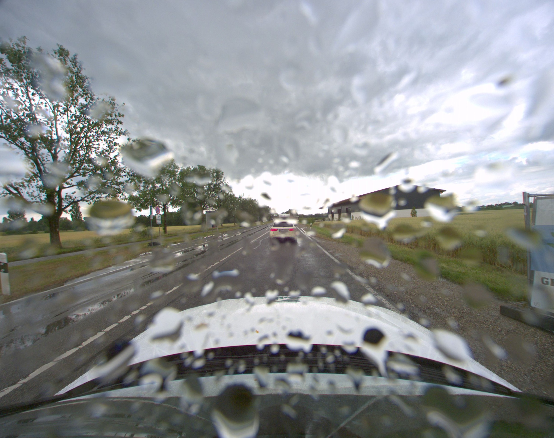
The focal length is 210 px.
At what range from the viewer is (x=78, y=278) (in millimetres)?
6834

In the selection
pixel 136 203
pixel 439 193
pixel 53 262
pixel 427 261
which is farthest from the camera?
pixel 439 193

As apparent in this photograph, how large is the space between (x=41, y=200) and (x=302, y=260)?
2124cm

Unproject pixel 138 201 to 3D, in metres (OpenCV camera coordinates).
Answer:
(-17.49, -1.90, 25.42)

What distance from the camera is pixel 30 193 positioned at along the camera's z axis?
53.6 feet

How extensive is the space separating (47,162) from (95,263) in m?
13.8

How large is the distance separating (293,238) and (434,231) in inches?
286

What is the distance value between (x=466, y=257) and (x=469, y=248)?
38 cm

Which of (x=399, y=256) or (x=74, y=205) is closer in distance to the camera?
(x=399, y=256)

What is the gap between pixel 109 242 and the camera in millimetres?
19680

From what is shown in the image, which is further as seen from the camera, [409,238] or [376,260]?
[409,238]

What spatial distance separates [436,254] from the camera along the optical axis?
28.7 feet

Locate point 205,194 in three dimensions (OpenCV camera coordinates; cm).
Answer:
(-1535, -475, 4216)

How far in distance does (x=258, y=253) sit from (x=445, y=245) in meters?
8.12

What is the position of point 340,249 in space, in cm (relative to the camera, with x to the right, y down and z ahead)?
(297, 155, 1031)

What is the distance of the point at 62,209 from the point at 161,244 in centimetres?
789

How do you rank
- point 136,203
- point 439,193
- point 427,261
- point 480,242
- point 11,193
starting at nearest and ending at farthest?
1. point 427,261
2. point 480,242
3. point 11,193
4. point 136,203
5. point 439,193

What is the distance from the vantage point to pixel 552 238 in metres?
3.08

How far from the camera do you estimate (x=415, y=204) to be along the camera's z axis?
61.1 meters

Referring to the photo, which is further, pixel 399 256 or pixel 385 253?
pixel 385 253

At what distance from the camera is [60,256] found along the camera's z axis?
12325mm

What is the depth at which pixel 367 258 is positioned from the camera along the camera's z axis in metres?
8.07

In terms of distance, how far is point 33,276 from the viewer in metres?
7.33
